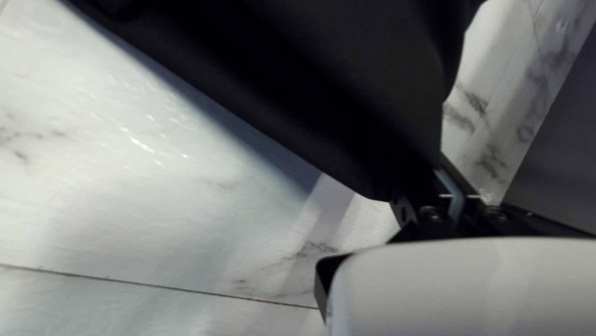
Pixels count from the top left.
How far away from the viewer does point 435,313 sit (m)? 0.064 m
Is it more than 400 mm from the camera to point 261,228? No
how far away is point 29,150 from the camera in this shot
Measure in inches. 4.2 in
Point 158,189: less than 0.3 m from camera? Yes
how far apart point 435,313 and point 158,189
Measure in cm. 11.1 cm
